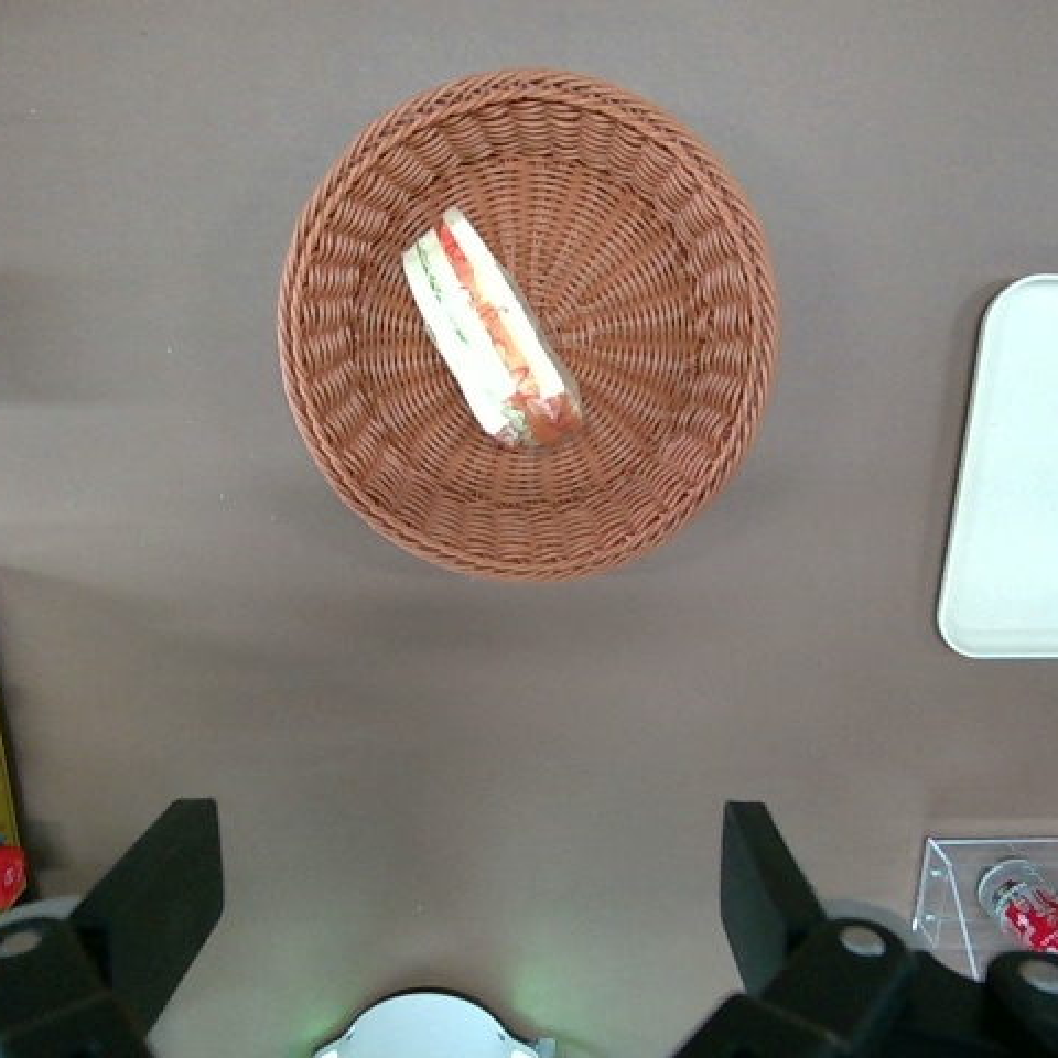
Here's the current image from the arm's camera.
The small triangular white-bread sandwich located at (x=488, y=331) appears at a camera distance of 45.4 cm.
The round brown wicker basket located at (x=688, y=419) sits 54.8 cm from the camera.
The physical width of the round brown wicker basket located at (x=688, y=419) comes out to 29.0 cm.
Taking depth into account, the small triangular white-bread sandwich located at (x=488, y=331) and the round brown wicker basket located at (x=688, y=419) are 15.8 cm apart.
